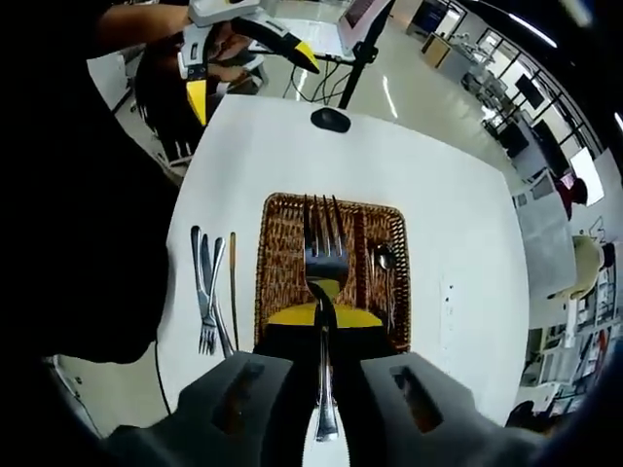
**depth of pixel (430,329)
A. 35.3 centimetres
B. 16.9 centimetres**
A. 35.3 centimetres

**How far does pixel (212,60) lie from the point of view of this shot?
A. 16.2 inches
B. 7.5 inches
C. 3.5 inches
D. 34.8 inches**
B. 7.5 inches

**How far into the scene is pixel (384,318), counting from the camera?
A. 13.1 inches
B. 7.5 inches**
A. 13.1 inches

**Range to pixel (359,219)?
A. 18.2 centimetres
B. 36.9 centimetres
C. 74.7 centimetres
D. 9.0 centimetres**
B. 36.9 centimetres

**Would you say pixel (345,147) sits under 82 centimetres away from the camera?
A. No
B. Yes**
B. Yes

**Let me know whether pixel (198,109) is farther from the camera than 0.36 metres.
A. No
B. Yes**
A. No

